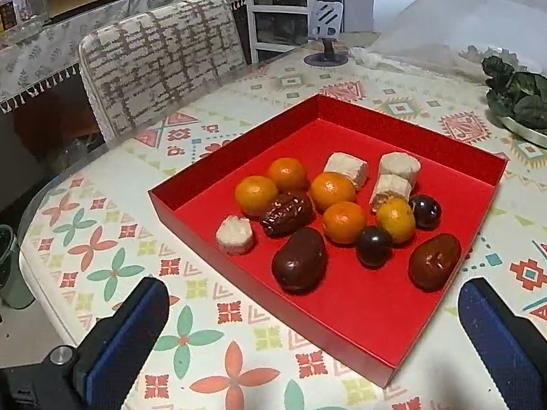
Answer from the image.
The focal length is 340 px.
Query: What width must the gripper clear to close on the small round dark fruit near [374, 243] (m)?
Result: Roughly 0.027 meters.
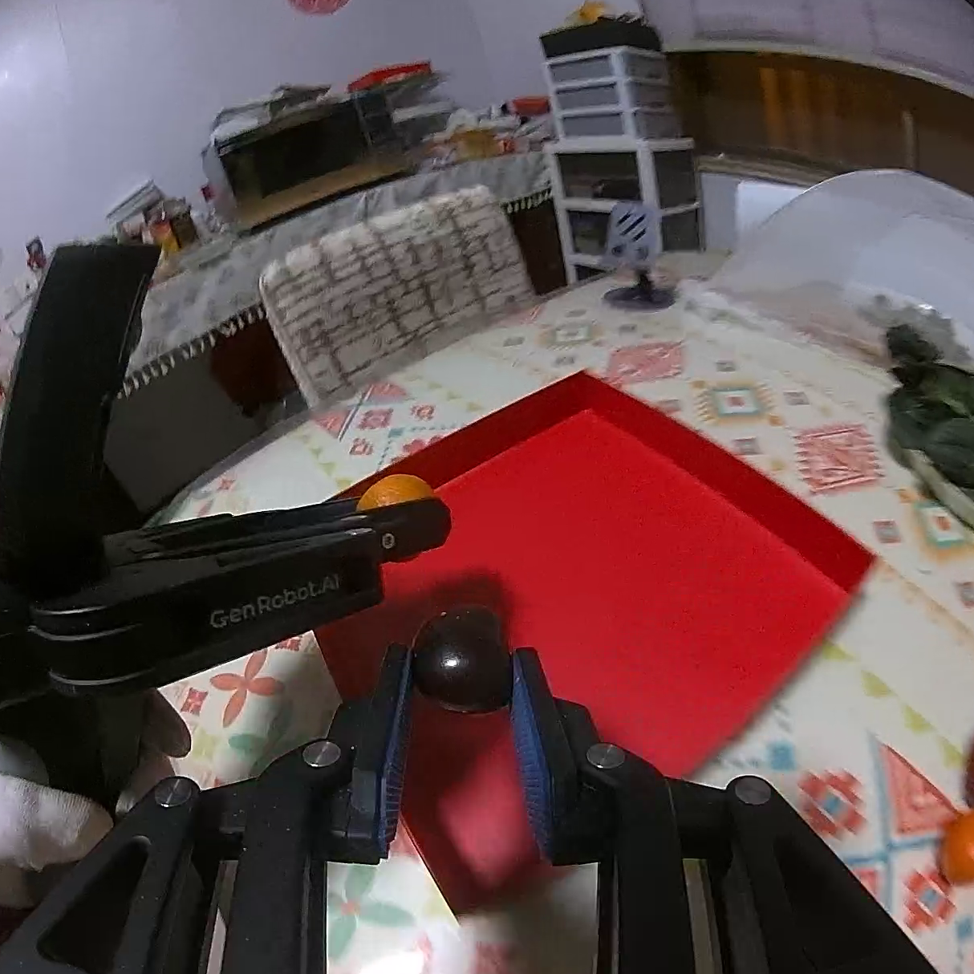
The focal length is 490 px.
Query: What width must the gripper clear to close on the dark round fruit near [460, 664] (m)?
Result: Roughly 0.025 meters.
